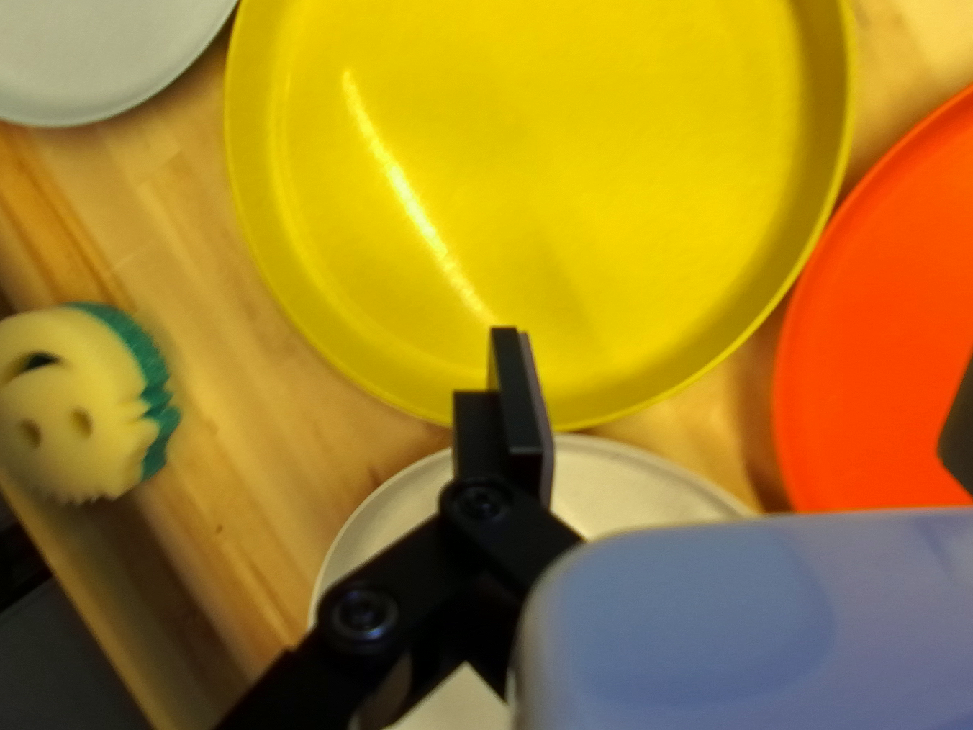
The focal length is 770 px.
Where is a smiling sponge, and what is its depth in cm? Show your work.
Position in the image: (76, 415)
Opposite edges: (53, 307), (92, 499)
Size in the image = √((92 − 53)² + (499 − 307)²) = 196 px
Real size ≈ 9.9 cm
Distance = focal length × real size ÷ size in the image = 770 × 9.9 ÷ 196 = 38.9 cm
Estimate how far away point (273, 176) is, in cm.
35.7
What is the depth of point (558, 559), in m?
0.087
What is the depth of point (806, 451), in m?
0.312
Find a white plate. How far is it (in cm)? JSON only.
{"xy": [47, 34], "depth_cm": 38.0}
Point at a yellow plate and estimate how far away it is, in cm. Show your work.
Position in the image: (537, 126)
Opposite edges: (234, 190), (835, 190)
Size in the image = 835 − 234 = 601 px
Real size ≈ 24.5 cm
Distance = focal length × real size ÷ size in the image = 770 × 24.5 ÷ 601 = 31.4 cm
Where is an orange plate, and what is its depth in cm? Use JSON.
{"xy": [969, 248], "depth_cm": 28.9}
